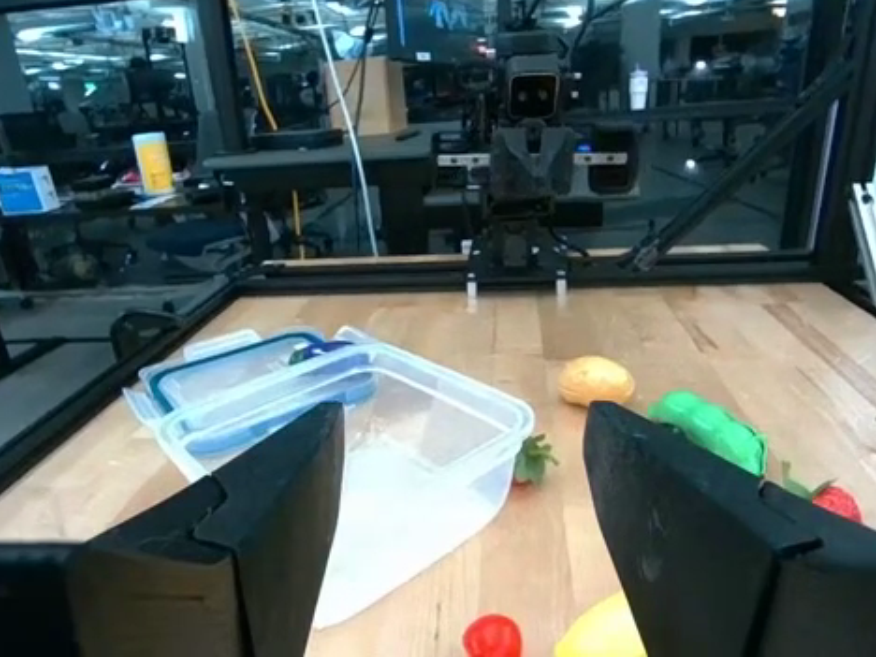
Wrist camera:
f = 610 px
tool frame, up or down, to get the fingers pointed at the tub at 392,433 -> down
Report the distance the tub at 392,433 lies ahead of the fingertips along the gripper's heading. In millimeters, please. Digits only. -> 297
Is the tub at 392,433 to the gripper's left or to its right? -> left
